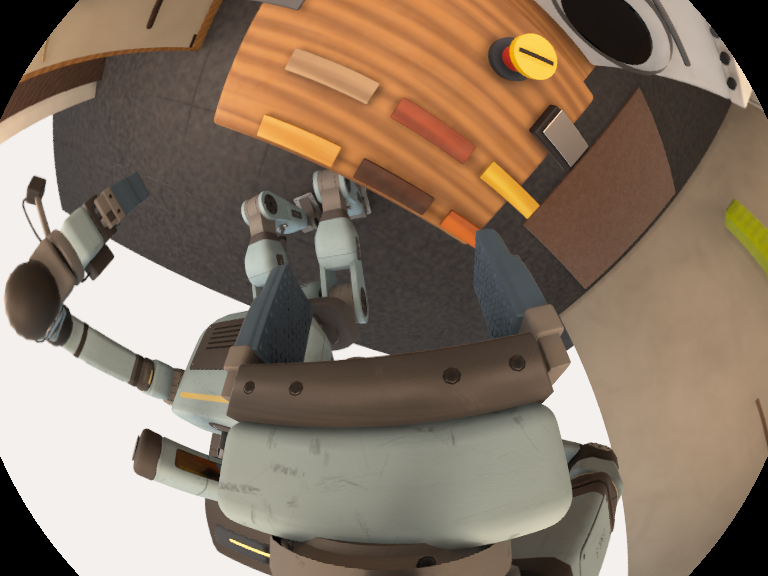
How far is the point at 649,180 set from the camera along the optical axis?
1071 millimetres

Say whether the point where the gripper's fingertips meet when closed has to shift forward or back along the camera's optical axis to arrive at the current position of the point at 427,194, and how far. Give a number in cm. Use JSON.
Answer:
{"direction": "forward", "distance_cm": 39.0}

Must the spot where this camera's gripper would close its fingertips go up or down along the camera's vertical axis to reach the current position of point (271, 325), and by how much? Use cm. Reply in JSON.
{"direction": "down", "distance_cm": 2.3}

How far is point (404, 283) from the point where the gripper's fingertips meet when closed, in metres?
1.757

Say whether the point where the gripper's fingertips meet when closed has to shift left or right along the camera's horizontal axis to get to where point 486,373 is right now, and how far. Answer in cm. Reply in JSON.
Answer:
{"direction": "right", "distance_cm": 2.6}

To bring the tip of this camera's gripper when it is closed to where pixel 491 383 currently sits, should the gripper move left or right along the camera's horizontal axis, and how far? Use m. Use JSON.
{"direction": "right", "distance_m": 0.026}

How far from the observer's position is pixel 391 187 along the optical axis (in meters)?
0.508

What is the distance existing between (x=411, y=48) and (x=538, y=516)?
0.559m

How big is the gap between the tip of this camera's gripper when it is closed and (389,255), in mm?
1584

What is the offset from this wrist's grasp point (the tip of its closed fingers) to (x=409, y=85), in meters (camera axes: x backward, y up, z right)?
(-0.234, 0.372, 0.047)

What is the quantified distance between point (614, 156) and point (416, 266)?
1695mm

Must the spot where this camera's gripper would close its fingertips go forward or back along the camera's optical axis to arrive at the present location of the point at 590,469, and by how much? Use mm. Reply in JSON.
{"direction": "forward", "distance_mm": 26}

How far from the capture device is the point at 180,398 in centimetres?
40.8

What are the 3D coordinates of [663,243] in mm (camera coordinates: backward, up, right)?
(-1243, 404, 2536)

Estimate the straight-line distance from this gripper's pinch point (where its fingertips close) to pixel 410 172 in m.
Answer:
0.438

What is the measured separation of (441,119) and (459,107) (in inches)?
1.80

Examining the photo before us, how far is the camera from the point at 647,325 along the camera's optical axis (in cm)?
127.4

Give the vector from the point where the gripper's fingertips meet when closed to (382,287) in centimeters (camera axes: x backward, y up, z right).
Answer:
(-177.7, -0.3, -1.2)

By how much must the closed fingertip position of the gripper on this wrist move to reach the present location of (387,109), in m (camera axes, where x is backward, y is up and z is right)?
(-0.270, 0.335, 0.006)

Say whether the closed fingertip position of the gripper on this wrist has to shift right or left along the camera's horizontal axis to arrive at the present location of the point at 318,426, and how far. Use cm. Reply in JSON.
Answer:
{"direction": "left", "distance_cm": 1.8}
